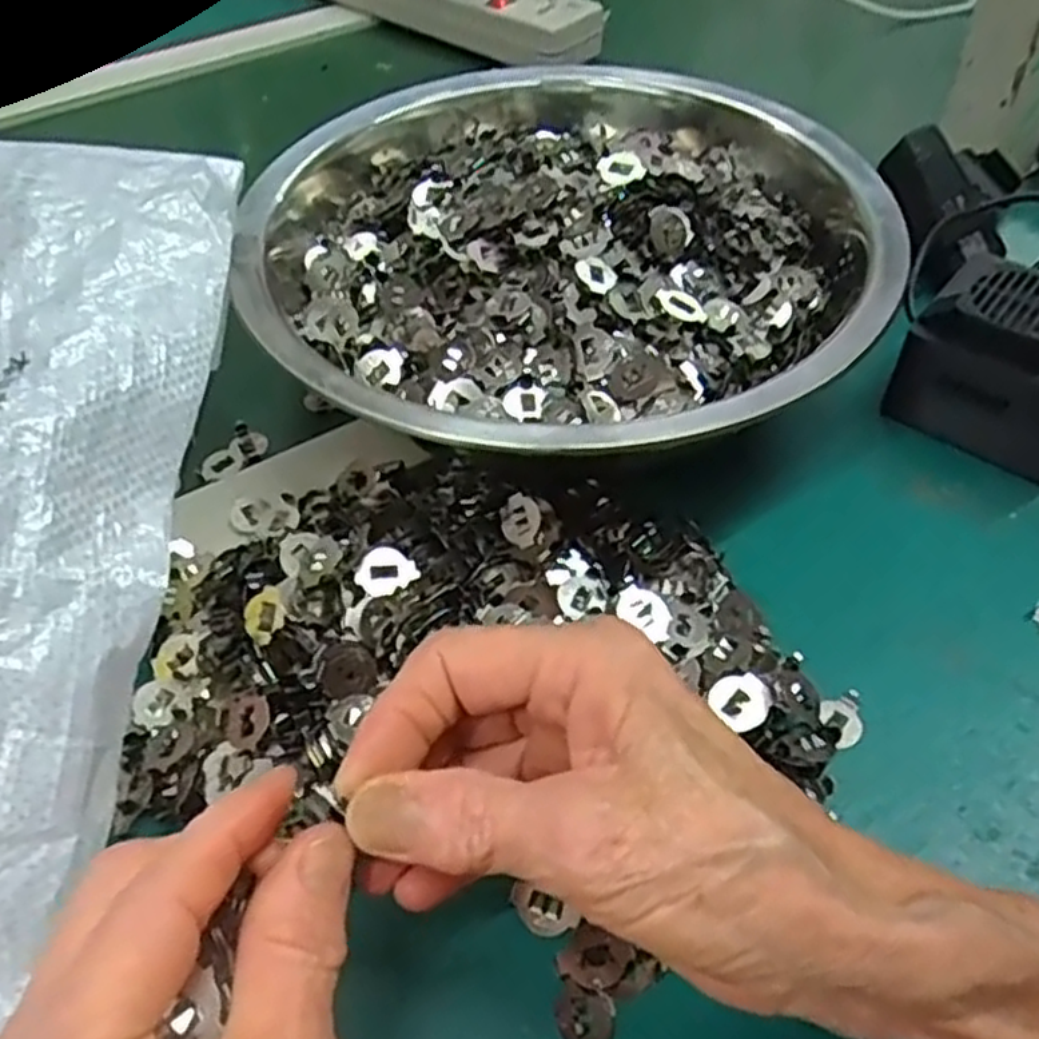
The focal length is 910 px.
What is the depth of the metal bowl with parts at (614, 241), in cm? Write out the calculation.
Edge pixels: (231, 254), (911, 254)
Actual size: about 29.2 cm
Size in the image = 911 - 231 = 680 px
Depth = focal length * actual size / size in the image = 910 * 29.2 / 680 = 39.1 cm
